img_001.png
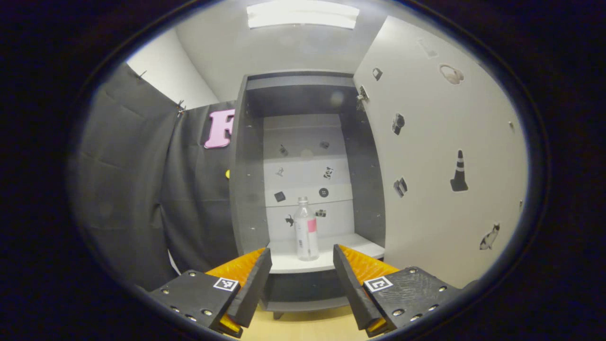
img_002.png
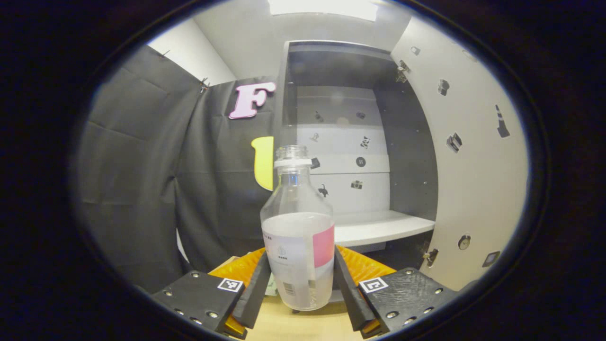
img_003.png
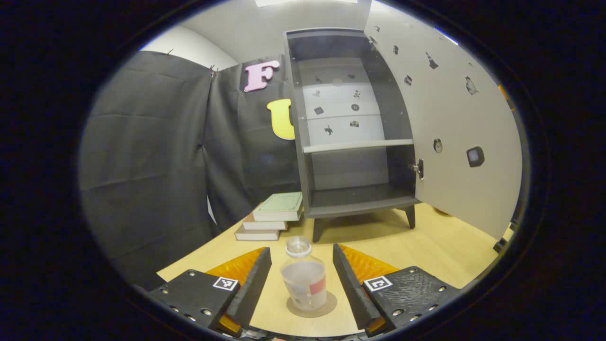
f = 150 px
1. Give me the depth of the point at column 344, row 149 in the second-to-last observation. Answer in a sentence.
The depth of the point at column 344, row 149 in the second-to-last observation is 59.7 centimeters.
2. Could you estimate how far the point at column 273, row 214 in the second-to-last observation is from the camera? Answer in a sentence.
The depth at the point at column 273, row 214 in the second-to-last observation is 10.5 centimeters.
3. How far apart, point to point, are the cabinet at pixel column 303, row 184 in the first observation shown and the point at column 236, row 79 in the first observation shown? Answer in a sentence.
Measured in 3D, the distance from the cabinet at pixel column 303, row 184 in the first observation shown to the point at column 236, row 79 in the first observation shown is 245.7 centimeters.
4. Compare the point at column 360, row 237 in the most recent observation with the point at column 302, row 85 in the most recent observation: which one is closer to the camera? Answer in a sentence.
Of the point at column 360, row 237 in the most recent observation and the point at column 302, row 85 in the most recent observation, the camera is closer to the point at column 360, row 237 in the most recent observation.
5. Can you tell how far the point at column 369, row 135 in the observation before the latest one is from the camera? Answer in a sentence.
The range from the camera to the point at column 369, row 135 in the observation before the latest one is 59.7 centimeters.
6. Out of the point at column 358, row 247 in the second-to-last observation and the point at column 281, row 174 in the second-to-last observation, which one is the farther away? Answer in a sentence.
Between the point at column 358, row 247 in the second-to-last observation and the point at column 281, row 174 in the second-to-last observation, the one lying at greater depth is the point at column 358, row 247 in the second-to-last observation.
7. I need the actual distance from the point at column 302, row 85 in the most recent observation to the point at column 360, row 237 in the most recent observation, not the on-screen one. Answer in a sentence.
Between the point at column 302, row 85 in the most recent observation and the point at column 360, row 237 in the most recent observation, the distance is 88.8 centimeters.
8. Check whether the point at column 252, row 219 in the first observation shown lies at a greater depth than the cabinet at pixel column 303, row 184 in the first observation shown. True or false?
false
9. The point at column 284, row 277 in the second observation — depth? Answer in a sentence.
As far as I can tell, the point at column 284, row 277 in the second observation is 9.5 centimeters from the camera.
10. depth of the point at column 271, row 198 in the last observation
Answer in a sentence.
The estimated depth of the point at column 271, row 198 in the last observation from the camera is 74.6 centimeters.
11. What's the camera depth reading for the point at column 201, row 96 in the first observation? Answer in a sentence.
The depth at the point at column 201, row 96 in the first observation is 173.1 centimeters.
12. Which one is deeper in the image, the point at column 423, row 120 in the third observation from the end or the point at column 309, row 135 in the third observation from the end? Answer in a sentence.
Comparing how far the point at column 309, row 135 in the third observation from the end and the point at column 423, row 120 in the third observation from the end are from the camera, the farther is the point at column 309, row 135 in the third observation from the end.
